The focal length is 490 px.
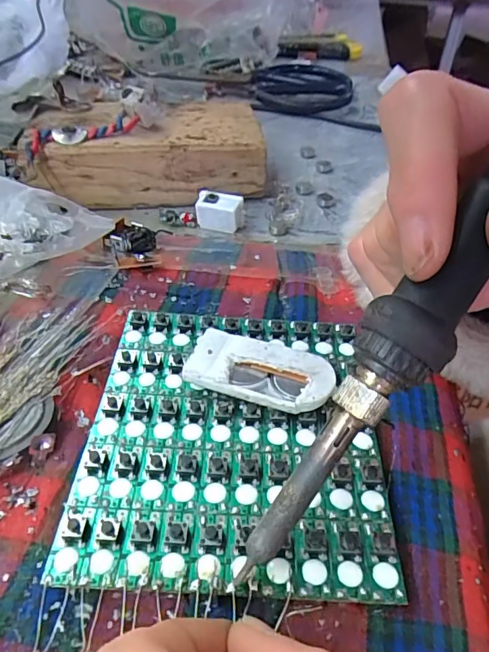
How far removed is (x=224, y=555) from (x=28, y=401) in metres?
0.09

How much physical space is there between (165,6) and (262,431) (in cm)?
45.2

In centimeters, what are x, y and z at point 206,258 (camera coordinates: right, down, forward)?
(-2.0, -3.6, 26.4)

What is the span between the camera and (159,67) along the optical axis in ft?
1.67

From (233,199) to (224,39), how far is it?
0.34 meters

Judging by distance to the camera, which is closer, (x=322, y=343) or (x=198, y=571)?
(x=198, y=571)

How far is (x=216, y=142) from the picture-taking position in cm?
29.8

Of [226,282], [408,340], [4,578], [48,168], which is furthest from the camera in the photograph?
[48,168]

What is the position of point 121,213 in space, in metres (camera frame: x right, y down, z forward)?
(-0.076, -0.070, 0.309)

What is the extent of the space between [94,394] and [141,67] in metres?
0.43

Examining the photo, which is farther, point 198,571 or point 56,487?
point 56,487

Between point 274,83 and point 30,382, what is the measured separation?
408 mm

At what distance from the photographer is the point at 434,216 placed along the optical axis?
113 millimetres

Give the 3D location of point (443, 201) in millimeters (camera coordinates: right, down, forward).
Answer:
(46, -28, 113)

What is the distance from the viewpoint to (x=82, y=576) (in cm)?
12.7

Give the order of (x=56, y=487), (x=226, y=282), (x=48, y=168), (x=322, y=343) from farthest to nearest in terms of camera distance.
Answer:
(x=48, y=168), (x=226, y=282), (x=322, y=343), (x=56, y=487)

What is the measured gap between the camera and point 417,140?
0.12 meters

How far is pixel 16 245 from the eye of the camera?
0.746ft

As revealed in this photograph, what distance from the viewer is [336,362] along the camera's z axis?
7.55 inches

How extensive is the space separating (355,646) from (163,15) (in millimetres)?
501

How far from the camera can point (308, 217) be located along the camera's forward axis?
312mm

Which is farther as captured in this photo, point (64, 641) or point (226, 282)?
point (226, 282)

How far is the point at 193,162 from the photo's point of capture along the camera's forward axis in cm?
29.7
